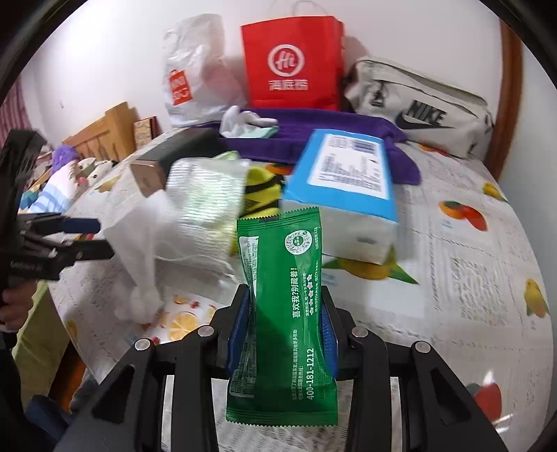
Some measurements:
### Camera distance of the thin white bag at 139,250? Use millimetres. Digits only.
154

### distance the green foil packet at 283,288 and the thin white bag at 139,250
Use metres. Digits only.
0.132

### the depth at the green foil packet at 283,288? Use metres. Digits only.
0.111

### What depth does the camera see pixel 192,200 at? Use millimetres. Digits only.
181

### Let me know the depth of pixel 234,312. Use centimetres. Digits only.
9.2

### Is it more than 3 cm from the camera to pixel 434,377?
yes

